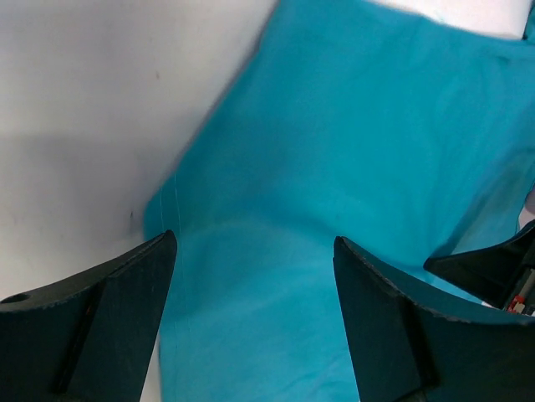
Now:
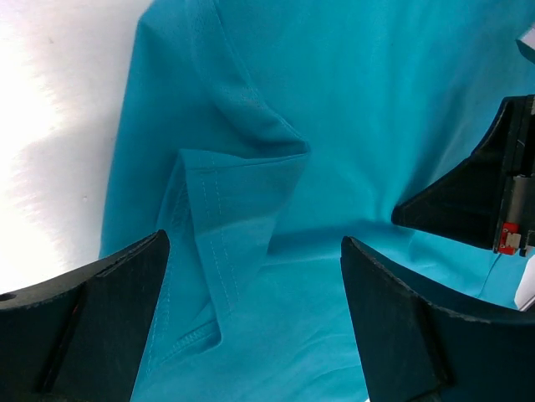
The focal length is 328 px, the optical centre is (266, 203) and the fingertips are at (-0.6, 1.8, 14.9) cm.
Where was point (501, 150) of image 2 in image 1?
[524, 249]
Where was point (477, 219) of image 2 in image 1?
[494, 287]
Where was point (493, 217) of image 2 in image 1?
[507, 289]
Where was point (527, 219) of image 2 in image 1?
[532, 297]
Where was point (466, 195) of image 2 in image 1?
[486, 269]
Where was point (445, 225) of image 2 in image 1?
[467, 283]
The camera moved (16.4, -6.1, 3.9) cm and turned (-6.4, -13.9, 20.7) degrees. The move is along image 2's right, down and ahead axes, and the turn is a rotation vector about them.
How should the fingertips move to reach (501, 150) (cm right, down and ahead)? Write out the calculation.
Same point in image 1: (524, 249)
Lens distortion: small
Without the rotation = (524, 249) rotated by (6.4, 13.9, -20.7) degrees = (681, 82)
Parallax in x = 681 − 501 = 180 px
Pixels from centre = 681 − 266 = 415 px
Depth = (focal length × move right − pixels from centre × move ahead) / parallax = (328 × 16.4 − 415 × 3.9) / 180 = (5379.2 − 1618.5) / 180 = 3760.7 / 180 = 20.9 cm
Right of the camera ≈ 15.2 cm
Down from the camera ≈ -3.4 cm
Offset = (right, down, depth) − fingertips = (15.2, -3.4, 20.9) − (-0.6, 1.8, 14.9) = (15.8, -5.2, 6.0) cm
Would the fingertips close on that exact spot? no
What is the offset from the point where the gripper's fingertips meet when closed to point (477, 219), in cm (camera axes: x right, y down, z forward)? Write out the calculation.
Same point in image 1: (494, 287)
Lens distortion: small
Without the rotation = (494, 287) rotated by (6.4, 13.9, -20.7) degrees = (648, 143)
Parallax in x = 648 − 477 = 171 px
Pixels from centre = 648 − 266 = 382 px
Depth = (focal length × move right − pixels from centre × move ahead) / parallax = (328 × 16.4 − 382 × 3.9) / 171 = (5379.2 − 1489.8) / 171 = 3889.4 / 171 = 22.7 cm
Right of the camera ≈ 14.8 cm
Down from the camera ≈ 1.2 cm
Offset = (right, down, depth) − fingertips = (14.8, 1.2, 22.7) − (-0.6, 1.8, 14.9) = (15.4, -0.6, 7.8) cm
Would the fingertips close on that exact spot? no
